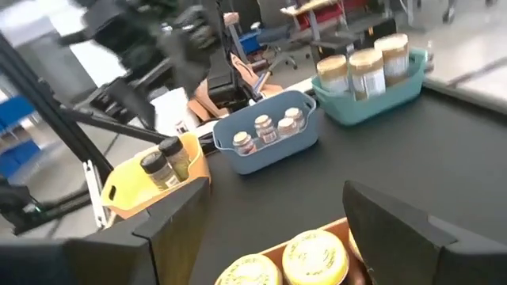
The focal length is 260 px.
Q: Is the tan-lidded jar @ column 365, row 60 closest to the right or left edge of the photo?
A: right
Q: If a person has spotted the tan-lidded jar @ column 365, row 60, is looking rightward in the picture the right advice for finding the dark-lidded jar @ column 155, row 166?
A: no
